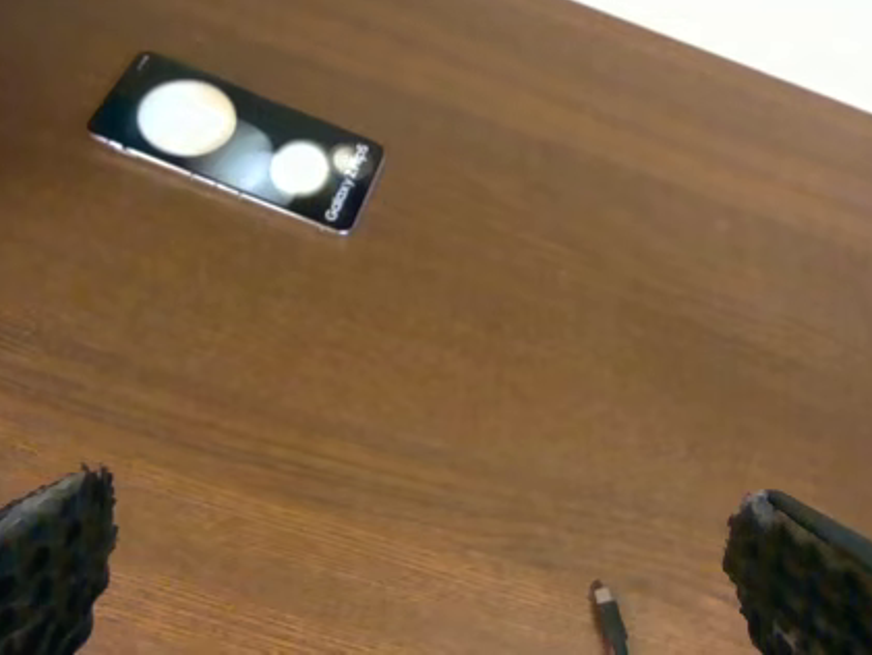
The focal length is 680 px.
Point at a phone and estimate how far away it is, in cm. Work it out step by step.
Position in the image: (189, 123)
Endpoints: (110, 91), (369, 192)
Span in the image = sqrt((369 - 110)^2 + (192 - 91)^2) = 278 px
True span ≈ 16.7 cm
Depth = focal length * true span / span in the image = 680 * 16.7 / 278 = 40.8 cm
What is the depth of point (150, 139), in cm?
39.4
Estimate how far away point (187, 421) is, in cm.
33.6
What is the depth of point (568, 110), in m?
0.49
